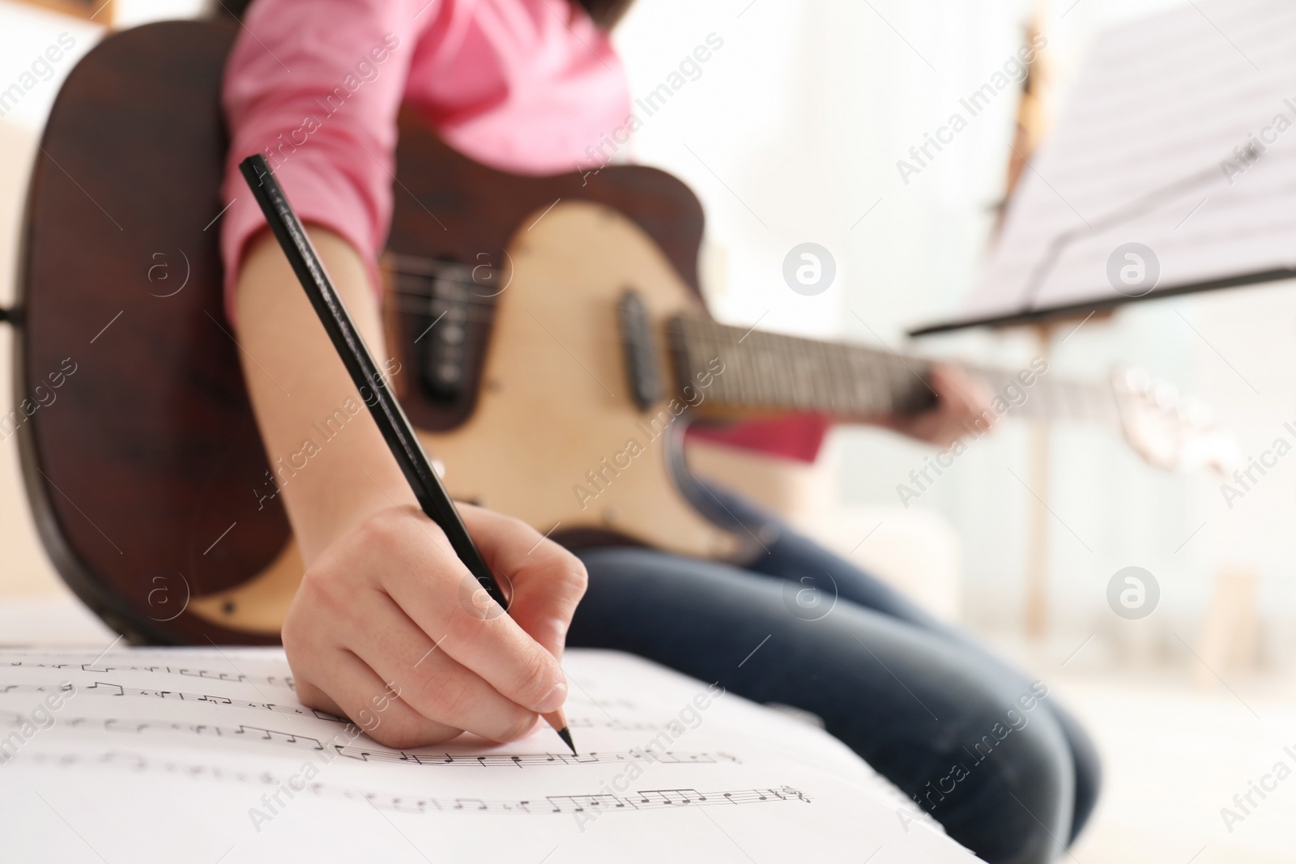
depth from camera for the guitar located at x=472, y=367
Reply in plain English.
It's 72.8 cm away.
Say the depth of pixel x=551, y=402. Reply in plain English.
Estimated at 73.9 cm.
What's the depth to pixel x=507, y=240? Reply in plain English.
Around 79.7 cm.
